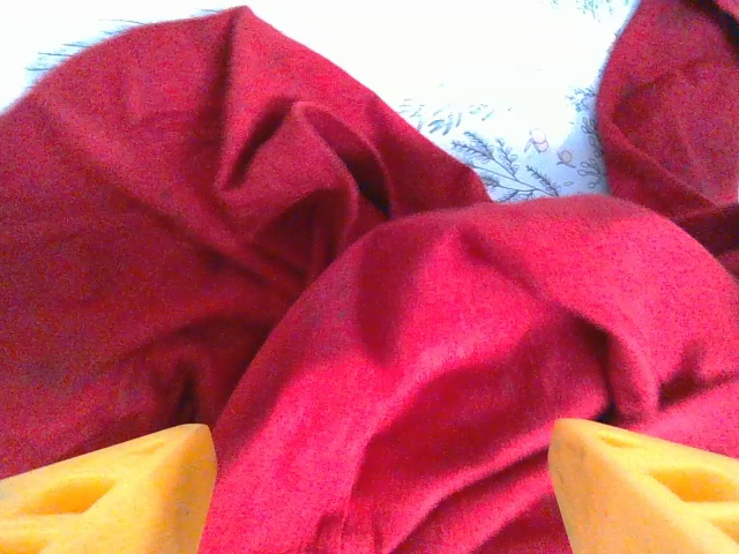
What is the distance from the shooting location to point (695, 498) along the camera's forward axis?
0.071 meters

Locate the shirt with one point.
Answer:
(462, 346)

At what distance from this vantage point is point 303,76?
0.641ft

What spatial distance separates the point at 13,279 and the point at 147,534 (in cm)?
13.6

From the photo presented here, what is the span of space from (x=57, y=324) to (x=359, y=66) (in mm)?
176

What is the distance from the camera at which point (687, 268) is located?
0.132 meters

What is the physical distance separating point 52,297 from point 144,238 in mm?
37

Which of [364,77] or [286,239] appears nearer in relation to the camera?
[286,239]

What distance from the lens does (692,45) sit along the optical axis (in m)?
0.283

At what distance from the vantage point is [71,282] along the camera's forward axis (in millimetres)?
162

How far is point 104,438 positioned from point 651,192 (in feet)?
0.907

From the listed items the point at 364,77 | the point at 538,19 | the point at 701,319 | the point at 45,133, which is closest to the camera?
the point at 701,319

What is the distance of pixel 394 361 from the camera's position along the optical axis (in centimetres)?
13.0

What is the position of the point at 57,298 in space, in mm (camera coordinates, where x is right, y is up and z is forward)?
(-114, -7, 161)

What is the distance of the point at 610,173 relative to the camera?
25.4cm

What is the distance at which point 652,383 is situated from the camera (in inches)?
5.07

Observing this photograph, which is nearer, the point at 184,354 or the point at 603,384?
the point at 603,384

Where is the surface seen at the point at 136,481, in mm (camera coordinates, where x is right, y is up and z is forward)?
(-36, -31, 68)
